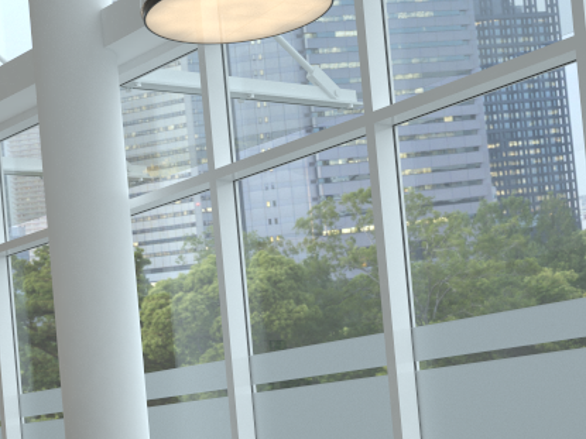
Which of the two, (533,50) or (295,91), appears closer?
(533,50)

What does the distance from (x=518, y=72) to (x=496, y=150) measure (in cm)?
49

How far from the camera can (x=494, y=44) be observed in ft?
25.9

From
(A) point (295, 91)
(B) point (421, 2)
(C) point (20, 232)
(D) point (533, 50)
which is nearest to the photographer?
(D) point (533, 50)

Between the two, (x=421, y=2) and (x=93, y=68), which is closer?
(x=421, y=2)

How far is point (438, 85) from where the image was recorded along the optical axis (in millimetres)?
8193

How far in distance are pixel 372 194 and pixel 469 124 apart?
2.51 ft

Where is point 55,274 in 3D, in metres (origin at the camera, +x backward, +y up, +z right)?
(-9.61, -0.41, -1.82)

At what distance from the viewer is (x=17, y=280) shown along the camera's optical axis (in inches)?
457

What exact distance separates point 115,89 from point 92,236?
1.20 m

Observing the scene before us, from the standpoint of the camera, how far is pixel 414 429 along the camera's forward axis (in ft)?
26.5

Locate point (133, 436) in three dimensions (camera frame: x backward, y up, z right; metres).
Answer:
(-9.35, -1.63, -1.20)

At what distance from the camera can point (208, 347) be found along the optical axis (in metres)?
9.69

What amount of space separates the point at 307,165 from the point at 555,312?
2.31m

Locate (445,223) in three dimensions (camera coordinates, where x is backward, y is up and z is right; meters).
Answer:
(-8.08, -0.04, 0.94)

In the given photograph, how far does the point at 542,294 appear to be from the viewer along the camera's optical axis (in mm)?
7502

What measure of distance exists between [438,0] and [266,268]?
7.36ft

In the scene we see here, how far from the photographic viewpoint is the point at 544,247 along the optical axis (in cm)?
752

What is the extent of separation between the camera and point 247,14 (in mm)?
5948

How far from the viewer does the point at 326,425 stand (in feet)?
28.6

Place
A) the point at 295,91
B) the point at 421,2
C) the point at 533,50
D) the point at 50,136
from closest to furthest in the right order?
the point at 533,50 < the point at 421,2 < the point at 295,91 < the point at 50,136

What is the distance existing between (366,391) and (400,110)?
1.84m

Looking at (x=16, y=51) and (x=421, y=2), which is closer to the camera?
(x=421, y=2)
